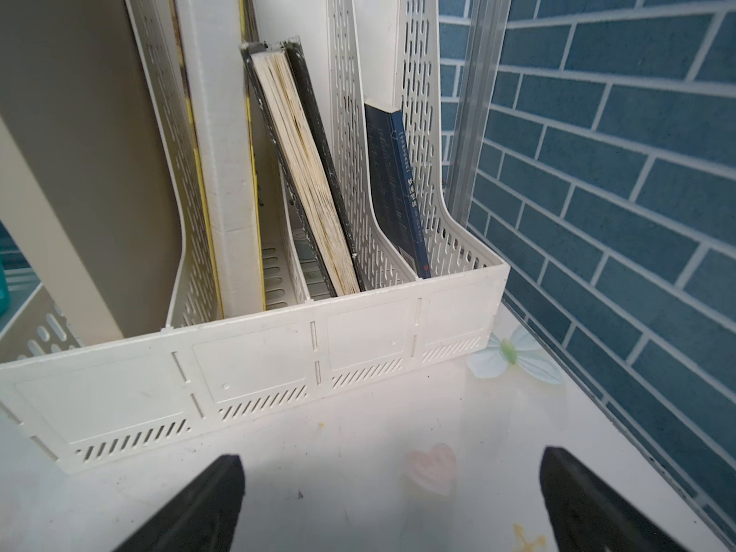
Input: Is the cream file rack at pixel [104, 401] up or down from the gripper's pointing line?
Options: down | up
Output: down
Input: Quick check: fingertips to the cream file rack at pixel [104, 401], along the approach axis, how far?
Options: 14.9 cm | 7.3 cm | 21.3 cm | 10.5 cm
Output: 7.3 cm
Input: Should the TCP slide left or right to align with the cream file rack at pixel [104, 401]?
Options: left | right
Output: left
